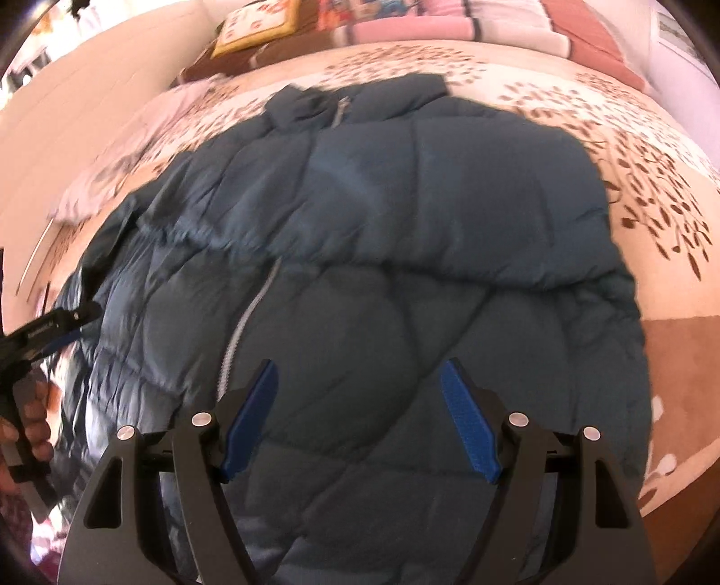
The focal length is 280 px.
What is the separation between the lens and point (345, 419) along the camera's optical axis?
13.3 centimetres

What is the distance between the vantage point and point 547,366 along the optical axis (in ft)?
0.406

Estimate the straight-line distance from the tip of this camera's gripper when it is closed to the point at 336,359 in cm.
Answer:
2.3

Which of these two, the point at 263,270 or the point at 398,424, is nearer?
the point at 398,424

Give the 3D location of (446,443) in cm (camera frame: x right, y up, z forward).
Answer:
(4.3, -7.3, 11.8)

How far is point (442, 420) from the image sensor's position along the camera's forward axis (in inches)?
4.89

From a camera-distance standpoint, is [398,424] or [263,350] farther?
[263,350]

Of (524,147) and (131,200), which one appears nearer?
(524,147)

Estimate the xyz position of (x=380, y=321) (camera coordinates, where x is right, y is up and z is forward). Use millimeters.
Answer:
(12, -15, 156)

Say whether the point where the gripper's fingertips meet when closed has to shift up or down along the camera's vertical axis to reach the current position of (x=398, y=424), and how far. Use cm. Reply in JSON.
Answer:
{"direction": "down", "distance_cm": 2.8}

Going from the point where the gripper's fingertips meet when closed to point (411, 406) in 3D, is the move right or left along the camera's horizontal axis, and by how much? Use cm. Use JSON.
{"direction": "right", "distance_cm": 2.6}

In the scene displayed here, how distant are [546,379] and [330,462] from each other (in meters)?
0.123

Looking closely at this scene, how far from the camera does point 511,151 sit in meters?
0.179

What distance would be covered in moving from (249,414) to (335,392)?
6.7cm

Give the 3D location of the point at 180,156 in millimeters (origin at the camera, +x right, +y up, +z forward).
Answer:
(-272, 210, 323)

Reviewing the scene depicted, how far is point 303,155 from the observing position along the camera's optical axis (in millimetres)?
231

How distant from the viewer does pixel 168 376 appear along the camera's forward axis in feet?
0.531

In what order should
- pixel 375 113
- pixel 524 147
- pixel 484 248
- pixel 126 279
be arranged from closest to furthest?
1. pixel 484 248
2. pixel 524 147
3. pixel 126 279
4. pixel 375 113

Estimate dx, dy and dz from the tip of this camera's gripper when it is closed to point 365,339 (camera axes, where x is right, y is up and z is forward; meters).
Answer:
(0.003, 0.011, 0.023)

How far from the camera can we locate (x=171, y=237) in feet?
0.771

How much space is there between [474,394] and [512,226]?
0.382ft

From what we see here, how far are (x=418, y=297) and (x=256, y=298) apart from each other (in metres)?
0.112

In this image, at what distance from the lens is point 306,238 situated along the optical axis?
0.635 feet

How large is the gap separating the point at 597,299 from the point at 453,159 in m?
0.146

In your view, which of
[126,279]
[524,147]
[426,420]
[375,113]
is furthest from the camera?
[375,113]

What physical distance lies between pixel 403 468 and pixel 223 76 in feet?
3.864

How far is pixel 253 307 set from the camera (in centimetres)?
18.4
